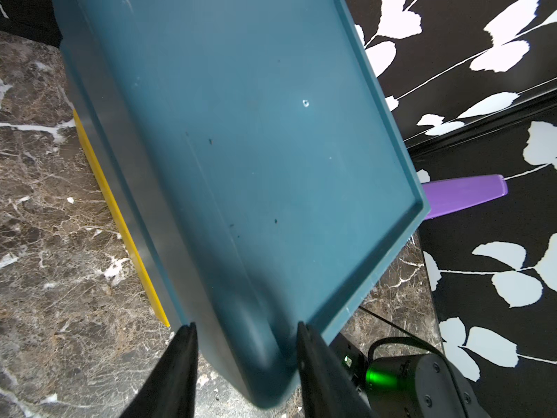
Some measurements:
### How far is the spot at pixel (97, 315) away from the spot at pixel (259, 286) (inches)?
I'd say 9.2 inches.

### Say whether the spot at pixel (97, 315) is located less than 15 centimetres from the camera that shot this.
No.

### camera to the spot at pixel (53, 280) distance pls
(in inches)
Looks like 8.2 inches.

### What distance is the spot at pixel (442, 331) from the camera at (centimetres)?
Estimated at 71.1 centimetres.

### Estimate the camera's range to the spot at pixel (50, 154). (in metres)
The depth is 0.223 metres.

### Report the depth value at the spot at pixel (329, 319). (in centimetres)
Roughly 11.1 centimetres.

